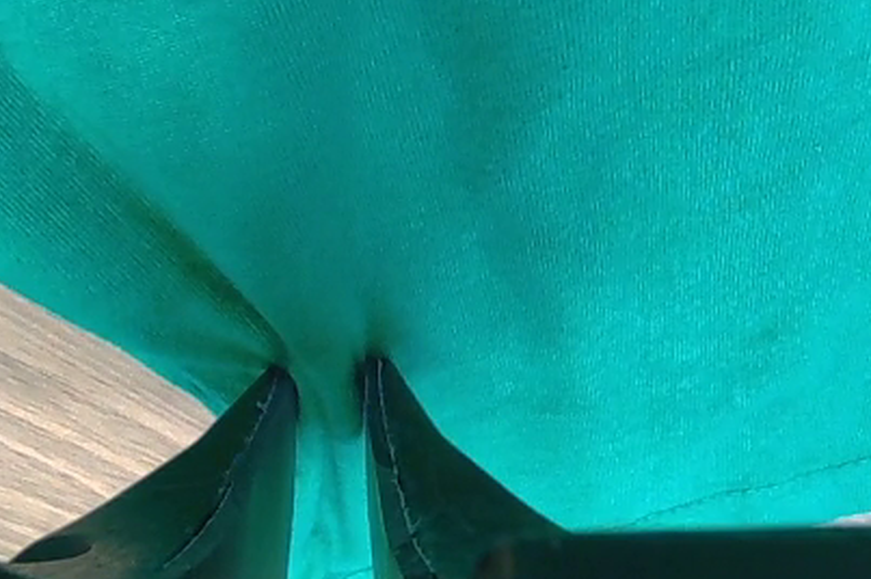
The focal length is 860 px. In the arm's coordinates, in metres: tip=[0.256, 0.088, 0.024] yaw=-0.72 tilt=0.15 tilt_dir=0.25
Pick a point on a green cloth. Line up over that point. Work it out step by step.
Green cloth: at (597, 85)
Going straight down, the gripper lands at: (327, 362)
Offset right in the image ≈ 0.040 m
Offset up in the image ≈ 0.052 m
Image right, in the arm's axes = (cos(yaw), sin(yaw)) = (cos(-0.72), sin(-0.72)) = (0.752, -0.659)
Image up, in the arm's axes = (-sin(yaw), cos(yaw)) = (0.659, 0.752)
Move = offset right × image right + offset up × image up = 0.040 × (0.752, -0.659) + 0.052 × (0.659, 0.752) = (0.064, 0.013) m
Goal = tip + move = (0.256, 0.088) + (0.064, 0.013) = (0.320, 0.101) m
Distance to move = √(0.064² + 0.013²) = 0.065 m
Already lined up (within 0.02 m)? 0.065 ≥ 0.02, so no
